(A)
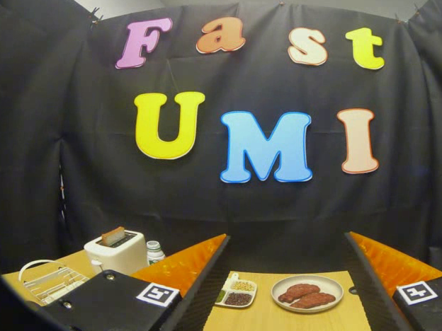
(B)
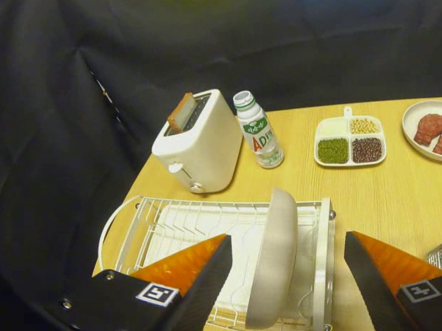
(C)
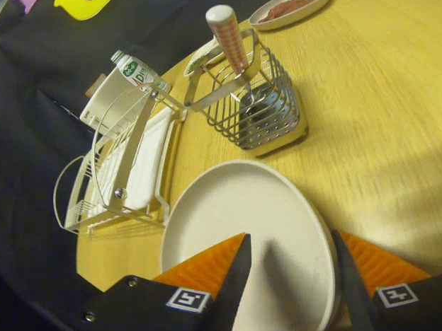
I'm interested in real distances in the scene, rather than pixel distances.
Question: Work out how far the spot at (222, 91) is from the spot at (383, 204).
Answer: About 15.8 cm apart.

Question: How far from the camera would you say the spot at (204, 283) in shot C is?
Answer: I'd estimate 9.7 cm.

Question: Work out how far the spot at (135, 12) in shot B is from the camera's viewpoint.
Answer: About 55.6 cm.

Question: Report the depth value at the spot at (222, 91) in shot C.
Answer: Estimated at 17.7 cm.

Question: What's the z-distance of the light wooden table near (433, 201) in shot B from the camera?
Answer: 27.1 cm.

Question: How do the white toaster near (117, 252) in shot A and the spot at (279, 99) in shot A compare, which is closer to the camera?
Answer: Going with the white toaster near (117, 252) in shot A.

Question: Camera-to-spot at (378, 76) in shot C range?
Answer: Depth: 18.3 cm.

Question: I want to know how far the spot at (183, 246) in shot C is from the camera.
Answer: Roughly 25.0 cm.

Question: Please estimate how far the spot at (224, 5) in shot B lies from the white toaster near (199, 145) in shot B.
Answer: About 46.5 cm.

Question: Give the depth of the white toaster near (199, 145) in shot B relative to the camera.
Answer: It's roughly 42.9 cm from the lens.

